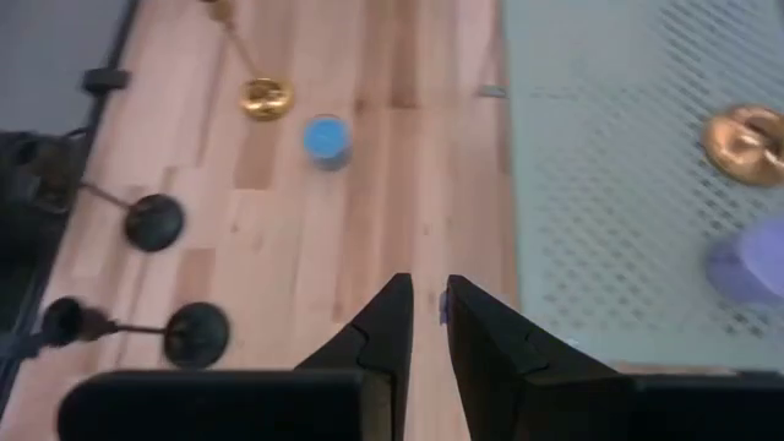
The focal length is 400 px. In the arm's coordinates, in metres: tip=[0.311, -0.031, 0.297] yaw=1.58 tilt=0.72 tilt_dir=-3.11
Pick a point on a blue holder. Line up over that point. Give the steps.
Blue holder: at (325, 137)
Going straight down, the gripper lands at: (410, 351)
Error right in the picture ≈ -0.093 m
Error up in the picture ≈ 0.222 m
Picture right, in the arm's axes = (cos(yaw), sin(yaw)) = (cos(1.58), sin(1.58)) = (-0.009, 1.000)
Picture up, in the arm's axes = (-sin(yaw), cos(yaw)) = (-1.000, -0.009)
Move = error right × picture right + error up × picture up = -0.093 × (-0.009, 1.000) + 0.222 × (-1.000, -0.009) = (-0.221, -0.095) m
Goal = tip + move = (0.311, -0.031) + (-0.221, -0.095) = (0.090, -0.126) m
Distance to move = √((-0.221)² + (-0.095)²) = 0.241 m
Lined up already (within 0.02 m)? 0.241 ≥ 0.02, so no
